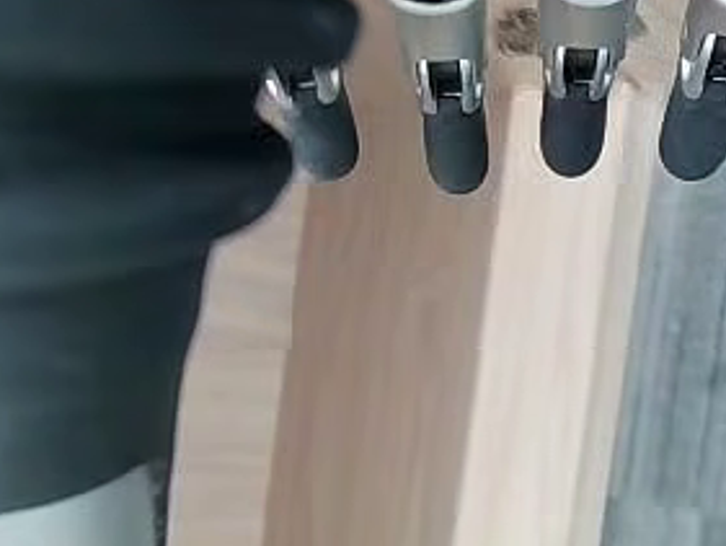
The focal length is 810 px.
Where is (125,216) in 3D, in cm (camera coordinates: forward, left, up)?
(5.6, 1.6, 0.4)

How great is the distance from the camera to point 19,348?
55mm

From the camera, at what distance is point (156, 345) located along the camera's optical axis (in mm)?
64

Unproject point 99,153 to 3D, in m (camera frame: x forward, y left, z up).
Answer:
(0.054, 0.017, 0.007)

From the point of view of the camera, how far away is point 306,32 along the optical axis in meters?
0.065

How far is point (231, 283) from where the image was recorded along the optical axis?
2.486 ft

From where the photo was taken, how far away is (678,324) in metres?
0.654

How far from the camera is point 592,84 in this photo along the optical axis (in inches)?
6.11

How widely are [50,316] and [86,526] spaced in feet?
0.059

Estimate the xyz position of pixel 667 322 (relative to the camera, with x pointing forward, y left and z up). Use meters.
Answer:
(0.659, -0.257, -0.041)

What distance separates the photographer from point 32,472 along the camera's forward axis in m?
0.059

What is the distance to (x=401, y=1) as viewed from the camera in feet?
0.433

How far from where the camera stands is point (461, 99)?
0.512 ft
